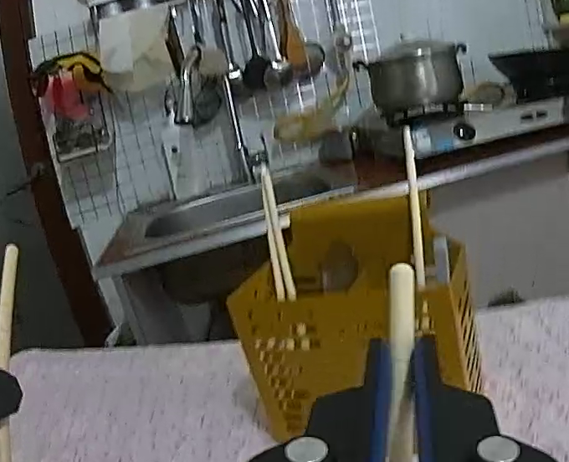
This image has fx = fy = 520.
Ranking the point at x=508, y=211 and the point at x=43, y=197 by distance from the camera, which comes out farther? -> The point at x=43, y=197
Ranking the point at x=171, y=115 and the point at x=433, y=197 by distance from the camera, which comes out farther? -> The point at x=171, y=115
Ranking the point at x=203, y=13 and the point at x=72, y=421 by distance from the camera, which comes out farther? -> The point at x=203, y=13
Let me know the depth of the point at x=105, y=436. Round it. -> About 43 centimetres
In the actual world, the point at x=171, y=115 is how far from the point at x=105, y=436? Round it. -> About 116 centimetres
